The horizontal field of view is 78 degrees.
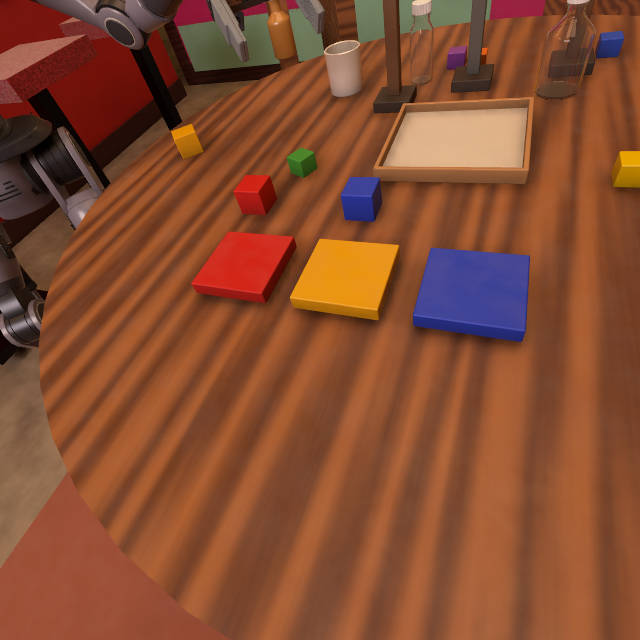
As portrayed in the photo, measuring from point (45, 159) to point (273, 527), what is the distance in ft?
3.60

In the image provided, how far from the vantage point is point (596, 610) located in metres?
0.25

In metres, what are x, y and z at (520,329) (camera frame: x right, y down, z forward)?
(0.186, 0.009, 0.362)

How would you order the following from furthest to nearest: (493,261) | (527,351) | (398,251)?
(398,251) > (493,261) > (527,351)

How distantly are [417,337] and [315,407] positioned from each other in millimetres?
128

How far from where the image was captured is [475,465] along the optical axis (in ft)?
1.04

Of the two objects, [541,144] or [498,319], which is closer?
[498,319]

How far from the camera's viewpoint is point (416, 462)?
0.33 metres

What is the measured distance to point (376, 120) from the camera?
28.46 inches

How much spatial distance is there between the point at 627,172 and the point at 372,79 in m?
0.57

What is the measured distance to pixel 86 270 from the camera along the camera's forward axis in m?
0.60

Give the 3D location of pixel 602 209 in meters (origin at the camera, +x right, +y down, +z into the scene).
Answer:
(0.339, -0.133, 0.469)

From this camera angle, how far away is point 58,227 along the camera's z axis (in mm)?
2318

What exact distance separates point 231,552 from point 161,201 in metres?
0.58

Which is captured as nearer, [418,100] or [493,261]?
[493,261]

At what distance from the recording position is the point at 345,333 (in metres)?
0.43

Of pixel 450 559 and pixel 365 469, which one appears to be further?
pixel 365 469

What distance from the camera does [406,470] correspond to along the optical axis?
0.33 meters

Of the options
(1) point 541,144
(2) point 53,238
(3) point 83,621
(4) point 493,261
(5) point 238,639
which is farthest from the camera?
(2) point 53,238

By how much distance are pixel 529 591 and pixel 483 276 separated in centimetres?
27.3

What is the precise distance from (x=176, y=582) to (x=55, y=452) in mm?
1318

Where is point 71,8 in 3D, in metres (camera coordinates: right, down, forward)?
(-0.443, -0.555, 0.697)

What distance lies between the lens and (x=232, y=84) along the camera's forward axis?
3.29m
